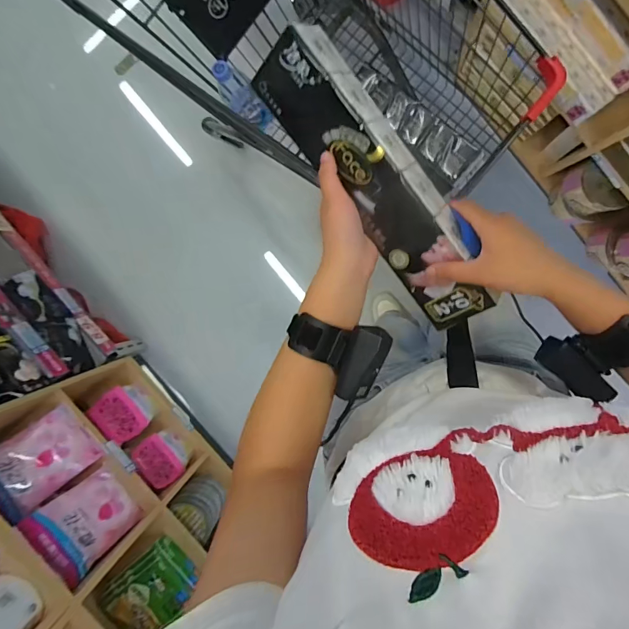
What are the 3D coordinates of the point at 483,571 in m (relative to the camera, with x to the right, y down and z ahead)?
(0.077, 0.114, 0.180)

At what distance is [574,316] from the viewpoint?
0.339m

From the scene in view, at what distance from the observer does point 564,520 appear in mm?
185

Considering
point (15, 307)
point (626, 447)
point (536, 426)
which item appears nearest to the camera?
point (626, 447)

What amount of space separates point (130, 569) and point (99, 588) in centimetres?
7.1

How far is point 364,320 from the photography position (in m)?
1.293

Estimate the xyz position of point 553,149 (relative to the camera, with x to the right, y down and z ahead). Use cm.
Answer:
(65.1, -45.1, 101.7)

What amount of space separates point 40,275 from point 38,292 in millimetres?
61

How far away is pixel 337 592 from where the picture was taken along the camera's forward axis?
0.626ft

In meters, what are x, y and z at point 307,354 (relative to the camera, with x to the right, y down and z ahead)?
(-0.003, 0.035, 0.378)

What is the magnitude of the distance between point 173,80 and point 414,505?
839 millimetres

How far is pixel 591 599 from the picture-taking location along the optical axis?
0.520 ft

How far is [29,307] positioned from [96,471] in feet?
1.774

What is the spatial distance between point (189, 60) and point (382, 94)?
1.218ft

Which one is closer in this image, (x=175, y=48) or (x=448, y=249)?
(x=448, y=249)

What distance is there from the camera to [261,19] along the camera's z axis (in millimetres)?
791

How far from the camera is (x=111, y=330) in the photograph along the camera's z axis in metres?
1.514

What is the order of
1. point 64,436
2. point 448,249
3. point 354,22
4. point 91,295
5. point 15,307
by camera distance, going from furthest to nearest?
point 91,295, point 15,307, point 64,436, point 354,22, point 448,249

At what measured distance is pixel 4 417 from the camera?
1031mm

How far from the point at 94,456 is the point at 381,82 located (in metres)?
1.117

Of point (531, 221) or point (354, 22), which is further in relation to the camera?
point (531, 221)

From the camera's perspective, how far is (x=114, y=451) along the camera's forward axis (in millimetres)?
1146
